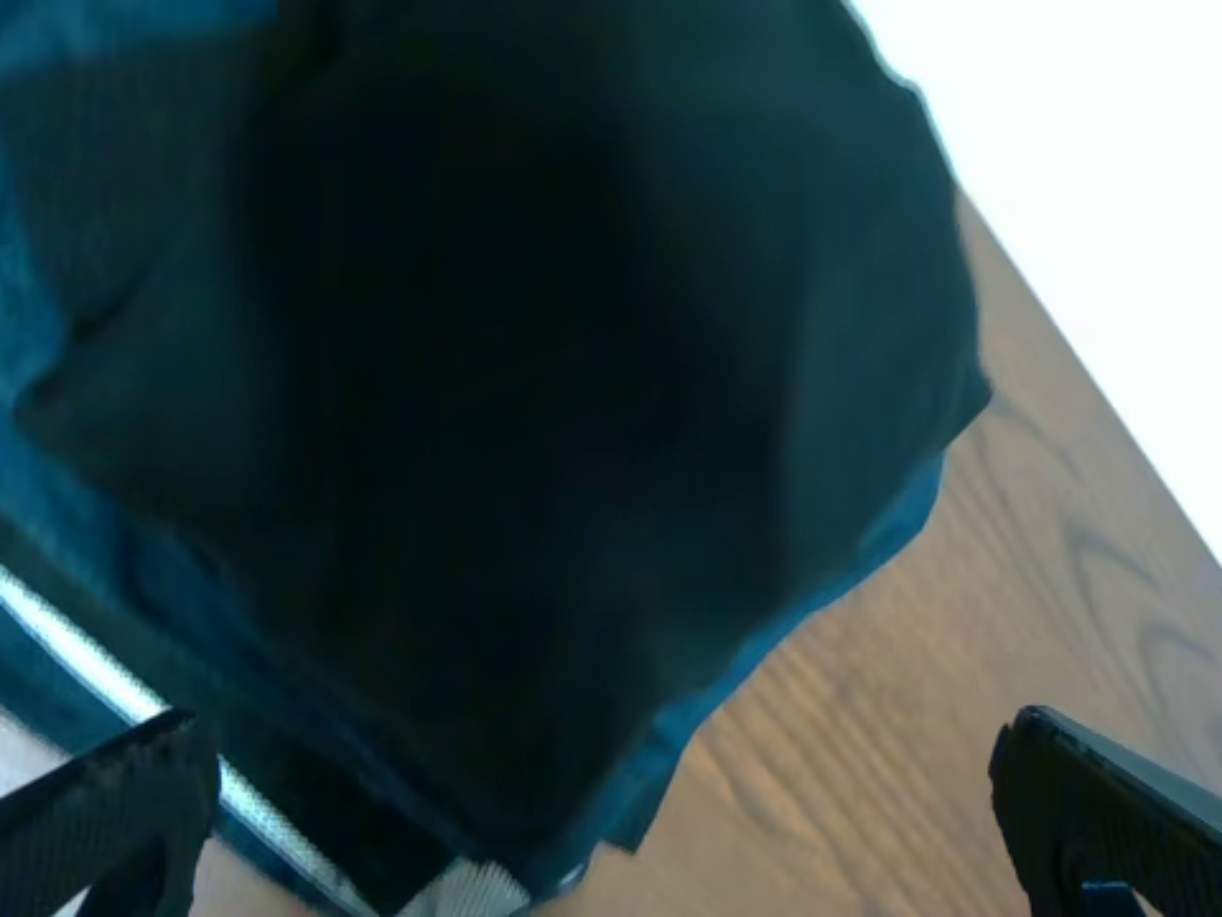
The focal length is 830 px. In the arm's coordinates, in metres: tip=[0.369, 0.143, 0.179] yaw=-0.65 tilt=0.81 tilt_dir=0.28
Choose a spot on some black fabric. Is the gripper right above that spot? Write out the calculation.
Black fabric: at (528, 373)
Where the gripper would land: (372, 683)
Offset right in the image ≈ 0.021 m
Offset up in the image ≈ 0.063 m
Image right, in the arm's axes = (cos(yaw), sin(yaw)) = (cos(-0.65), sin(-0.65)) = (0.796, -0.605)
Image up, in the arm's axes = (-sin(yaw), cos(yaw)) = (0.605, 0.796)
Move = offset right · image right + offset up · image up = 0.021 · (0.796, -0.605) + 0.063 · (0.605, 0.796) = (0.055, 0.037) m
Target = tip + move = (0.369, 0.143) + (0.055, 0.037) = (0.424, 0.180) m
Distance to move = √(0.055² + 0.037²) = 0.066 m
Lined up (within 0.02 m)? 0.066 ≥ 0.02, so no
